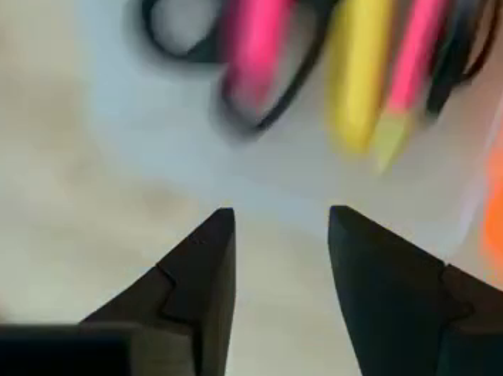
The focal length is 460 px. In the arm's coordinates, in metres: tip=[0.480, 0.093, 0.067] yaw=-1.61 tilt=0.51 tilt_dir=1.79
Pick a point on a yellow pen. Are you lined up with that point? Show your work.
Yellow pen: at (368, 23)
Spot straight below the gripper: (349, 127)
Gap right in the image ≈ 0.003 m
Gap up in the image ≈ 0.035 m
Image right, in the arm's axes = (cos(yaw), sin(yaw)) = (cos(-1.61), sin(-1.61)) = (-0.039, -0.999)
Image up, in the arm's axes = (-sin(yaw), cos(yaw)) = (0.999, -0.039)
Move = gap right · image right + gap up · image up = 0.003 · (-0.039, -0.999) + 0.035 · (0.999, -0.039) = (0.035, -0.004) m
Target = tip + move = (0.480, 0.093) + (0.035, -0.004) = (0.515, 0.089) m
Distance to move = √(0.035² + (-0.004)²) = 0.035 m
Lined up (within 0.02 m)? 0.035 ≥ 0.02, so no
